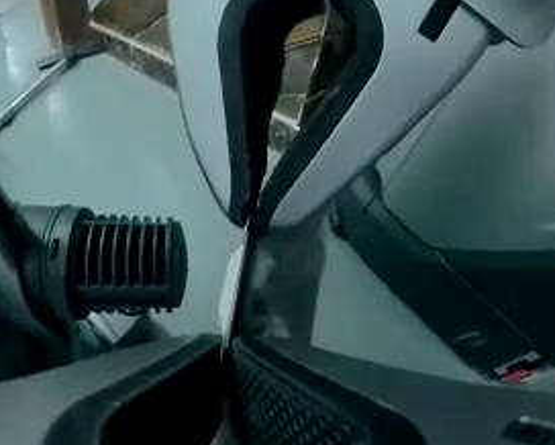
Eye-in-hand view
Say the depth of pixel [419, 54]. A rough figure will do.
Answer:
The depth is 99 mm.
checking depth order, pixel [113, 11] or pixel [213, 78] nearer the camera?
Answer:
It's pixel [213, 78].
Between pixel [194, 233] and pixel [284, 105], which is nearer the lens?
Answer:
That's pixel [194, 233].
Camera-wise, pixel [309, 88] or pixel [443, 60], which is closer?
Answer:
Pixel [443, 60] is closer.
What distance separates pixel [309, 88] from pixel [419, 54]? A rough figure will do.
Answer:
The distance is about 642 mm.
